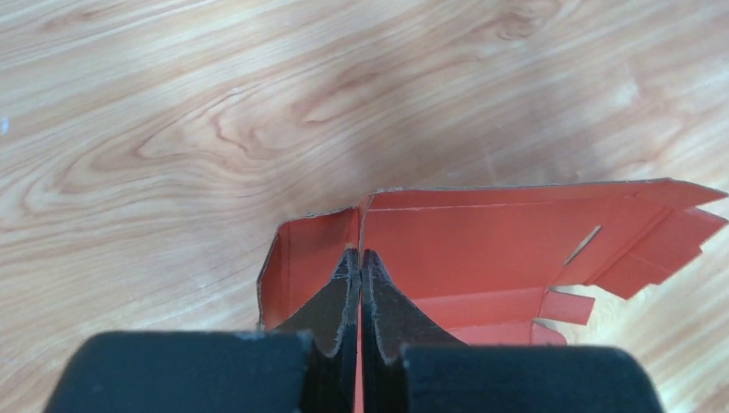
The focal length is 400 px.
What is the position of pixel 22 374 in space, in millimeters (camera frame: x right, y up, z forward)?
(-165, -81, 189)

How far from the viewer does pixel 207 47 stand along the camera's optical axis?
0.20 m

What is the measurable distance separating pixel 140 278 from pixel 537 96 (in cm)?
24.3

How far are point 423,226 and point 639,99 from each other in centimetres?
20.0

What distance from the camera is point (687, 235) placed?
17.4cm

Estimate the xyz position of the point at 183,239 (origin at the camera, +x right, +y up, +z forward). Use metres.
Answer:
(-0.092, -0.017, 0.202)

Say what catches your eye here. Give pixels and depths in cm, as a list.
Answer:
- box (519, 231): 17.0 cm

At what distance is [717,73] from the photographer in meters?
0.27

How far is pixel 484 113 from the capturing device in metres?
0.23

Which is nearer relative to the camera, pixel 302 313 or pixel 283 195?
pixel 302 313

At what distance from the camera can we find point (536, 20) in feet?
0.78

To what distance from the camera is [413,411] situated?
0.03 metres

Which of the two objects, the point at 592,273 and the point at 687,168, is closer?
the point at 592,273

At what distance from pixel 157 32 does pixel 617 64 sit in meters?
0.27

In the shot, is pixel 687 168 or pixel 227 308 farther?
pixel 687 168

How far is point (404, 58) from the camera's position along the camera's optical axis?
222 millimetres

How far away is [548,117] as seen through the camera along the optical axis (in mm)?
242

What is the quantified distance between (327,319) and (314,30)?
0.17 metres
